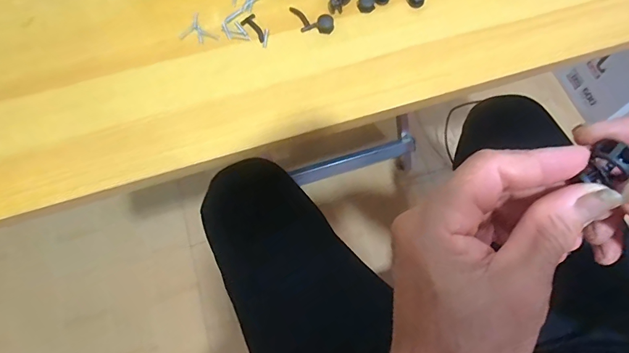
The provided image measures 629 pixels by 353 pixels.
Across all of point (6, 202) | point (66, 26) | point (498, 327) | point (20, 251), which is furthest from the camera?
point (20, 251)

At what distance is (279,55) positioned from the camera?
0.323 m

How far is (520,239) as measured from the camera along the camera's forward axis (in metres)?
0.145

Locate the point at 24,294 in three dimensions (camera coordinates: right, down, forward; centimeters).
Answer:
(-54.1, 22.4, 80.3)

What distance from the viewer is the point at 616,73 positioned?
72.5cm

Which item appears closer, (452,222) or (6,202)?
(452,222)

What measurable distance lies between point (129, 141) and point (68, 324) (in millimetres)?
662

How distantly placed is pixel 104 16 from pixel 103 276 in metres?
0.593

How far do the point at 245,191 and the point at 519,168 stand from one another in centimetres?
31.2

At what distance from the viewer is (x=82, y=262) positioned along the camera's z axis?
31.55 inches

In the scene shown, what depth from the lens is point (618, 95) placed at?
2.443 ft

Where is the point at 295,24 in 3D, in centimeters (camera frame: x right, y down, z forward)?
(-1.3, -12.6, 33.2)

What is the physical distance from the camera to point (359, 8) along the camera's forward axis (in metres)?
0.332

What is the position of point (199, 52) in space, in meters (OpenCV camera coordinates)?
(-0.090, -0.099, 0.330)

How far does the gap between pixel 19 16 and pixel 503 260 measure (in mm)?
413

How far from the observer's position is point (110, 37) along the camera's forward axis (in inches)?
13.63

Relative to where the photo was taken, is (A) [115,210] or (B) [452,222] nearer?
(B) [452,222]

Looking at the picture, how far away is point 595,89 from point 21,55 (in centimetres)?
93.3

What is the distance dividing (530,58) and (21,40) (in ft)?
1.362

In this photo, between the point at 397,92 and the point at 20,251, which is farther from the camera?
the point at 20,251

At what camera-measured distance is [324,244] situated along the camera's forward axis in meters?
0.424

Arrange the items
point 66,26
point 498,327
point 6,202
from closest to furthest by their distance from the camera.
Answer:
point 498,327, point 6,202, point 66,26

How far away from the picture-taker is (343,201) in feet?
2.799
